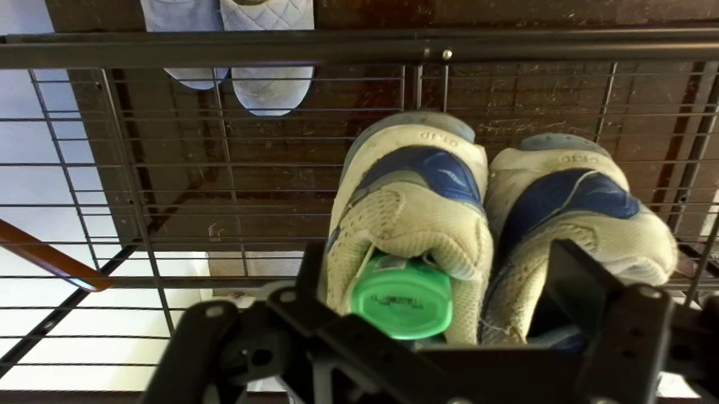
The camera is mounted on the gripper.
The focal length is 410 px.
1. delta depth the surface at x=142, y=81 vs the surface at x=394, y=170?
36.4 centimeters.
